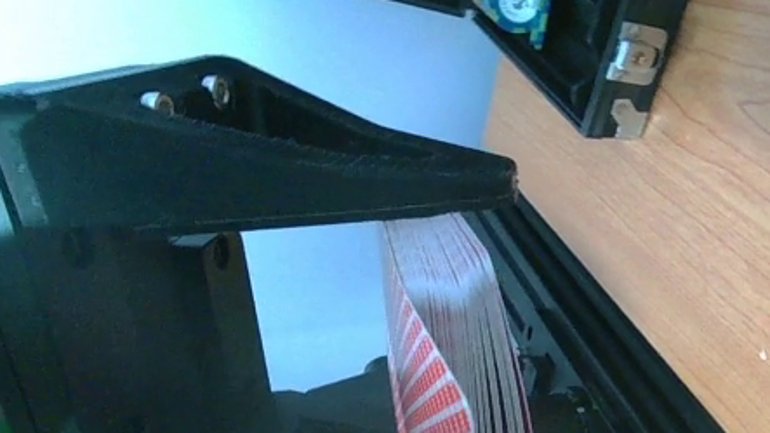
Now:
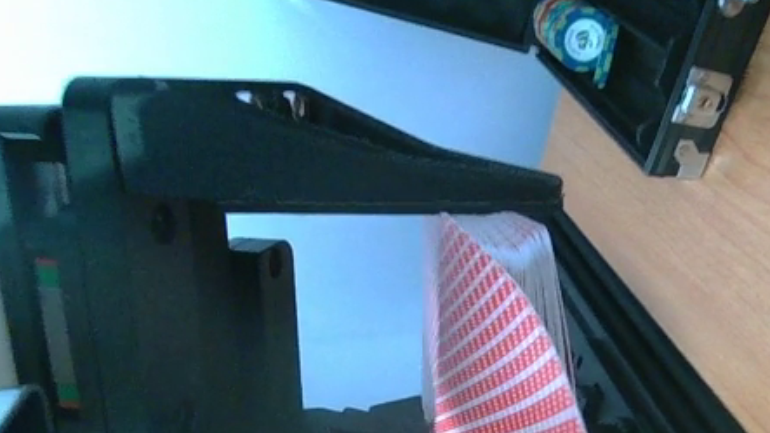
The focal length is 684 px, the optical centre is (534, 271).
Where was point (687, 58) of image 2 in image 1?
[619, 12]
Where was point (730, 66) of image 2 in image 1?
[664, 20]
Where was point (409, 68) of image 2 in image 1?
[342, 37]
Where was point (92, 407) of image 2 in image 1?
moved
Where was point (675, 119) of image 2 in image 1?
[610, 76]
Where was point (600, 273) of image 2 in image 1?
[547, 241]
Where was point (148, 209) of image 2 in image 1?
moved
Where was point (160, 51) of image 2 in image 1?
[71, 25]
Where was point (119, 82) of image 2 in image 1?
moved
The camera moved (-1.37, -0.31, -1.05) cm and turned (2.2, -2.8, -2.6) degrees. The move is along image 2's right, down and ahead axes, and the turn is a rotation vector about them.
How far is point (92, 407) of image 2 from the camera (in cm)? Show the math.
Match in image 1: it moved, so can't triangulate
Estimated depth ≈ 12.6 cm
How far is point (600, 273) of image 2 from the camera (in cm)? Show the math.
Match in image 1: (547, 241)
Lens distortion: small
With the camera's turn undone = (547, 241) rotated by (-2.2, 2.8, 2.6) degrees = (581, 269)
Parallax in x = 581 − 600 = -19 px
Pixels from centre = 581 − 534 = 47 px
Depth = (focal length × move right − pixels from centre × move ahead) / parallax = (684 × (-1.37) − 47 × (-1.05)) / (-19) = (-937.08 − (-49.35)) / (-19) = -887.73 / (-19) = 46.7 cm
